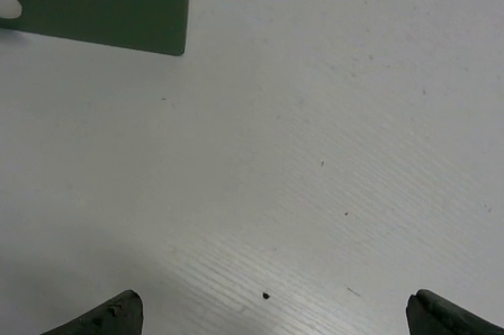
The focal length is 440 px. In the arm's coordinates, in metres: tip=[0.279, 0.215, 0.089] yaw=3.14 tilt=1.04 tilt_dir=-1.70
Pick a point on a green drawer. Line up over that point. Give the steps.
Green drawer: at (113, 1)
Spot straight below the gripper: (236, 305)
Error right in the picture ≈ -0.068 m
Error up in the picture ≈ 0.145 m
Picture right, in the arm's axes = (cos(yaw), sin(yaw)) = (cos(3.14), sin(3.14)) = (-1.000, 0.002)
Picture up, in the arm's axes = (-sin(yaw), cos(yaw)) = (-0.002, -1.000)
Move = error right × picture right + error up × picture up = -0.068 × (-1.000, 0.002) + 0.145 × (-0.002, -1.000) = (0.068, -0.145) m
Goal = tip + move = (0.279, 0.215) + (0.068, -0.145) = (0.347, 0.070) m
Distance to move = √(0.068² + (-0.145)²) = 0.160 m
Lined up before moving (within 0.02 m)? 0.160 ≥ 0.02, so no
